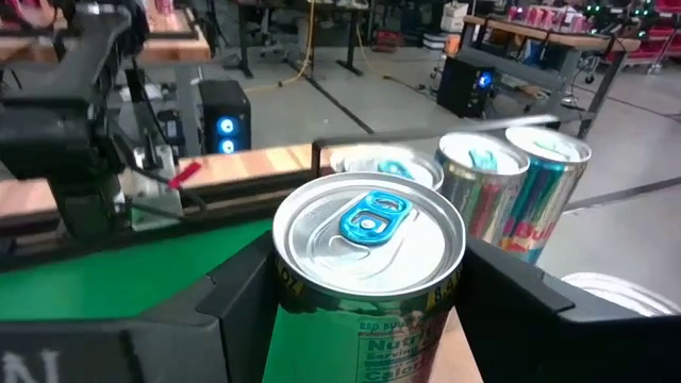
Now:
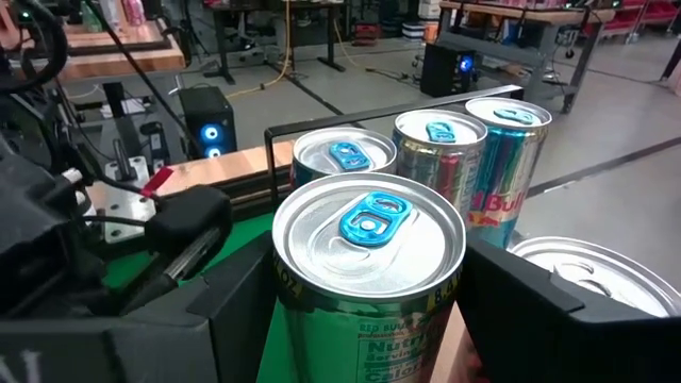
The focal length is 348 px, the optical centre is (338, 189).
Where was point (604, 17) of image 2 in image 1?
[629, 46]
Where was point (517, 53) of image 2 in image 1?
[538, 74]
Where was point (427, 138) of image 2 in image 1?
[470, 164]
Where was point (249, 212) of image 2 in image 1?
[268, 211]
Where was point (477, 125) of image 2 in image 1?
[519, 155]
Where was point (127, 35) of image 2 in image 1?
[155, 23]
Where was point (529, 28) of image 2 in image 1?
[552, 50]
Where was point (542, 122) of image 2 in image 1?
[581, 158]
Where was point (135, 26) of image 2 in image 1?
[164, 14]
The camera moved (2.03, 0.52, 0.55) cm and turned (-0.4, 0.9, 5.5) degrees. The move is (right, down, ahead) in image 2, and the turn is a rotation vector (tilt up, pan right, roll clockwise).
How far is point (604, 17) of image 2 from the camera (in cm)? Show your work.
Match in image 1: (629, 46)
Lens distortion: small
Corrected for the turn = (629, 46) rotated by (0.4, -0.9, -5.5) degrees = (606, 18)
Parallax in x = 606 - 604 = 2 px, too small to triangulate
Depth ≈ 249.2 cm
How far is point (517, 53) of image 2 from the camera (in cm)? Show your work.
Match in image 1: (538, 74)
Lens distortion: small
Corrected for the turn = (538, 74) rotated by (0.4, -0.9, -5.5) degrees = (519, 54)
Parallax in x = 519 - 517 = 2 px, too small to triangulate
Depth ≈ 261.1 cm
